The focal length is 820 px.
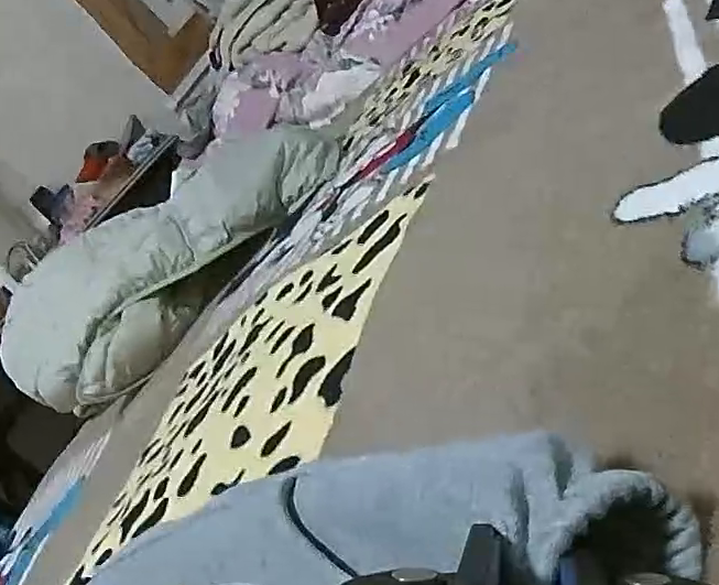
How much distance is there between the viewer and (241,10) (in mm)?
1525

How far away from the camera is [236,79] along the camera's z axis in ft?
4.765

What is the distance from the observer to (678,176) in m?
0.257

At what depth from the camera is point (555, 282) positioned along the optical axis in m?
0.272

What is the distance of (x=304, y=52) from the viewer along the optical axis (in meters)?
1.371

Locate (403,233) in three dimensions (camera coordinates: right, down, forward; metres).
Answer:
(0.024, -0.033, 0.456)

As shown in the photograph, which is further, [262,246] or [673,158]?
[262,246]

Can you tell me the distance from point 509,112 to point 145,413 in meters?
0.440

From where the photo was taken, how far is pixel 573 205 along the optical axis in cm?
30.6

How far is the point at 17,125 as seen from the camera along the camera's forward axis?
7.176 feet

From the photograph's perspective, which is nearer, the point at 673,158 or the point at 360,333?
the point at 673,158

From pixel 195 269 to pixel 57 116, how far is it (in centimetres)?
148.1

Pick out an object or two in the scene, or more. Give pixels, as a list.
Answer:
- light blue fleece garment (422, 497)

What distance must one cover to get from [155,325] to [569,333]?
2.223 ft

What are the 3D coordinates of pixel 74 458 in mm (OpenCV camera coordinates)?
(-343, 187, 918)

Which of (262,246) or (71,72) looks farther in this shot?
(71,72)

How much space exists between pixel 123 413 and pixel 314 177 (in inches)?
12.70

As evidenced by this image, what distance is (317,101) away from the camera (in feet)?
4.303
